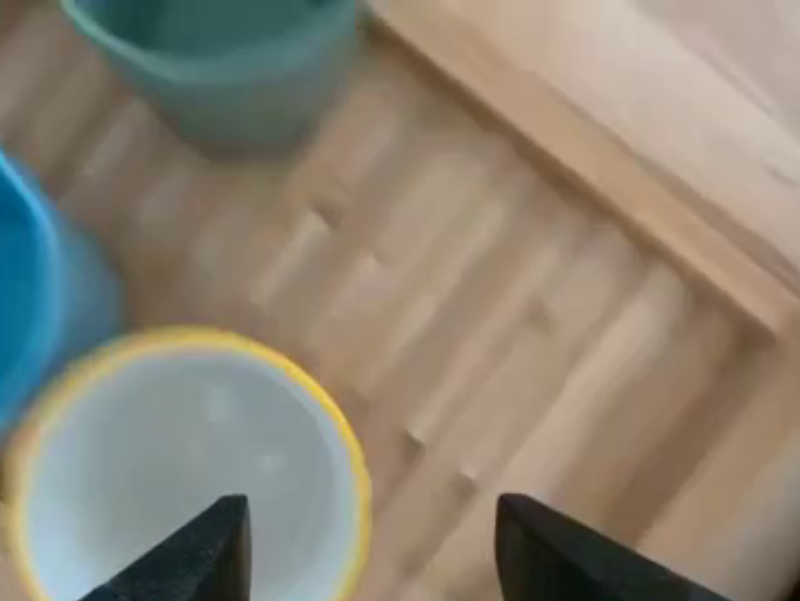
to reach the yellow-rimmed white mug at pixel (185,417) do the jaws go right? nope
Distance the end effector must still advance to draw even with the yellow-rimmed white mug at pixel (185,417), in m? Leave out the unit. 0.066
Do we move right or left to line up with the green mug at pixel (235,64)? left
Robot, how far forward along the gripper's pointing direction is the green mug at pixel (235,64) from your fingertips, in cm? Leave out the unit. 9.5
